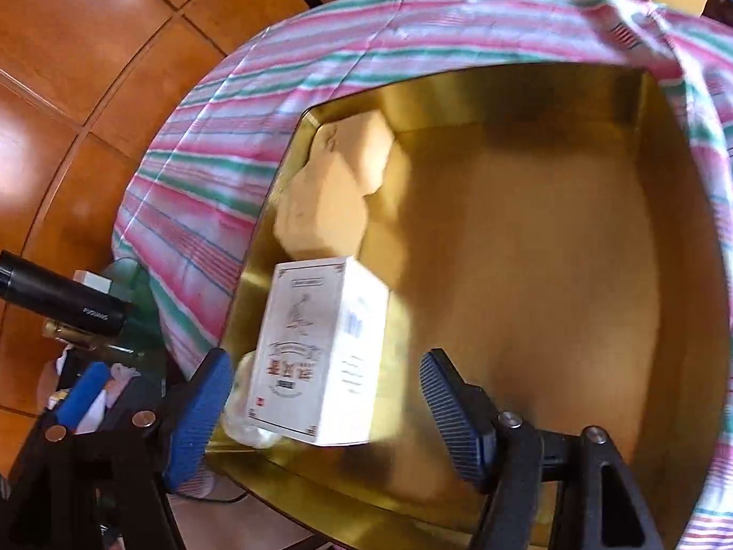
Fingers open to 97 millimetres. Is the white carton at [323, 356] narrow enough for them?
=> yes
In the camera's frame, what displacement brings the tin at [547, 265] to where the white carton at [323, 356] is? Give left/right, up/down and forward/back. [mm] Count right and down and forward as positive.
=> (-128, 43, -5)
